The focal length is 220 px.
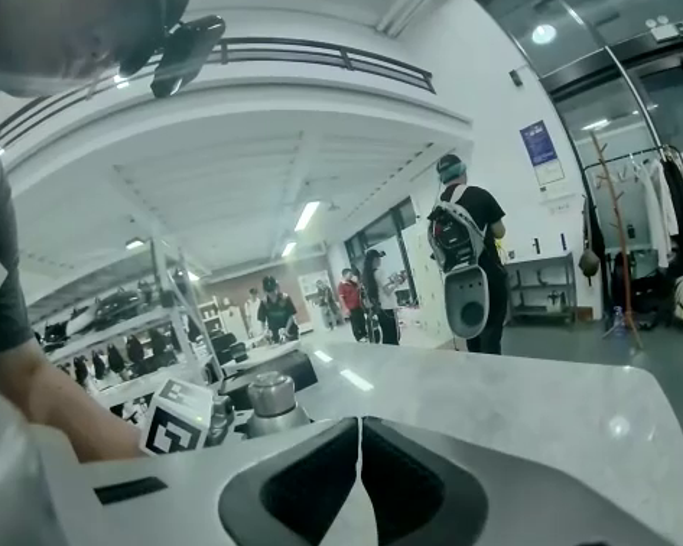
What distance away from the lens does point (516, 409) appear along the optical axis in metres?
0.207

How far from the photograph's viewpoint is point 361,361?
1.970ft

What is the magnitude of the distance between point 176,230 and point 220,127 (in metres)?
2.603

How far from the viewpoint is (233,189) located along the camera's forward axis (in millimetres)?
2903

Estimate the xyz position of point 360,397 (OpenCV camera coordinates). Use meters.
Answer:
(0.036, 0.253, 0.397)

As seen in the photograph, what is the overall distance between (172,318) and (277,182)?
8.169 ft

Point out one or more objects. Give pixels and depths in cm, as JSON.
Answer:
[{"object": "blue wall sign", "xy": [537, 146], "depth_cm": 172.7}]

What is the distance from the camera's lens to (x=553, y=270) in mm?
1729

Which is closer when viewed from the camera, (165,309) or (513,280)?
(165,309)

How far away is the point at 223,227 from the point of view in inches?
155.48

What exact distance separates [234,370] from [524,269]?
11.755 ft

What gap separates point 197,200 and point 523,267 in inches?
166.10

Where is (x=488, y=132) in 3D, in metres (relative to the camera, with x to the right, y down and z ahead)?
(1.740, -1.817, 2.201)

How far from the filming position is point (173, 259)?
1.653 m

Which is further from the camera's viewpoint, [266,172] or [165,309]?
[266,172]

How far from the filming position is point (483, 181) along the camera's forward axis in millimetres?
2446

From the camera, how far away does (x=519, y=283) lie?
83.30 inches
